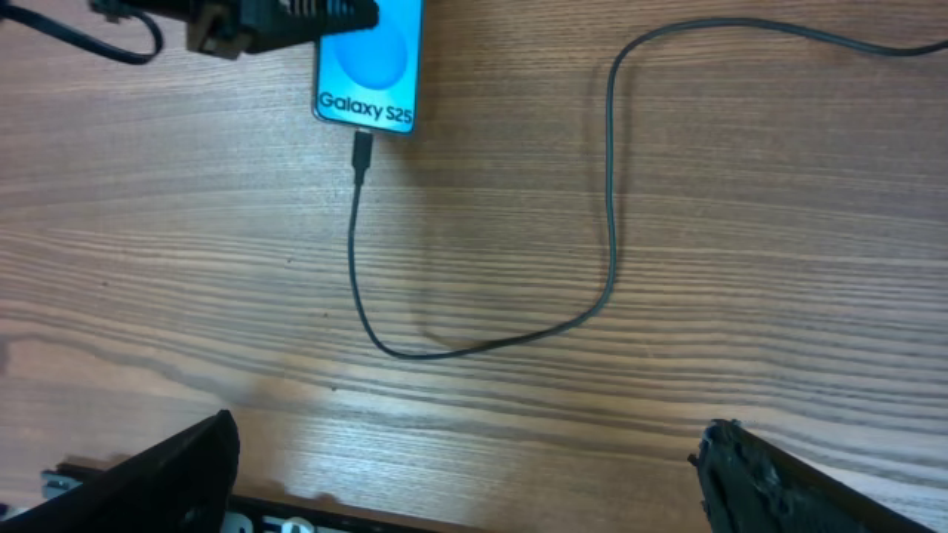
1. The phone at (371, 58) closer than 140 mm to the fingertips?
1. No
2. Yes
1.
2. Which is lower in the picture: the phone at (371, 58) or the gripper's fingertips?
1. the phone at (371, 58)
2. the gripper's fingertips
2.
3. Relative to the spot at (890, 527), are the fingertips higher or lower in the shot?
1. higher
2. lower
1.
